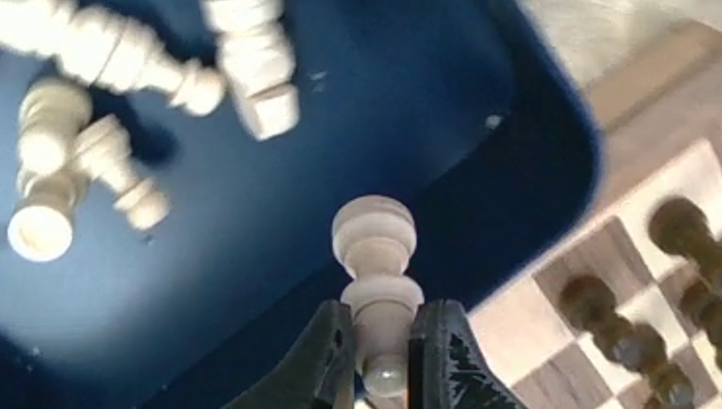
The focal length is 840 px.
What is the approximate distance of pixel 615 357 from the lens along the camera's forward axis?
219 millimetres

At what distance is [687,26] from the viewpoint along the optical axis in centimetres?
23.3

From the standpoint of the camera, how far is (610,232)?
0.232m

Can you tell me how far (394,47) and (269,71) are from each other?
0.120ft

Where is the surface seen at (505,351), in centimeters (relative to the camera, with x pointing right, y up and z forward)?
(4.3, -4.3, 24.4)

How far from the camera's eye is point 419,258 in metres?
0.218

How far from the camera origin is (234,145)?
0.222 metres

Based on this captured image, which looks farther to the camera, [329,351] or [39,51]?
[39,51]

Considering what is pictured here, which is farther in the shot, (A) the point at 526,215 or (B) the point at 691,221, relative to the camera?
(B) the point at 691,221

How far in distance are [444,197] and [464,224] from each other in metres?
0.017

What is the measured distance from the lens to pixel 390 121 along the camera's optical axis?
228 millimetres

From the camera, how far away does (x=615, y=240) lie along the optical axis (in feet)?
0.768

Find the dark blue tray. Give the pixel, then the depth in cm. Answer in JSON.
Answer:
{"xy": [425, 36], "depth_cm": 21.8}

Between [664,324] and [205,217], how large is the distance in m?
0.142

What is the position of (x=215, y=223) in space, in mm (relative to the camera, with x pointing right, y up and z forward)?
(-39, -5, 231)

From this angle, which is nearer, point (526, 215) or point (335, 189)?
point (526, 215)

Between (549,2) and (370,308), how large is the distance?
0.115m

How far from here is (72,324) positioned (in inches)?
9.32
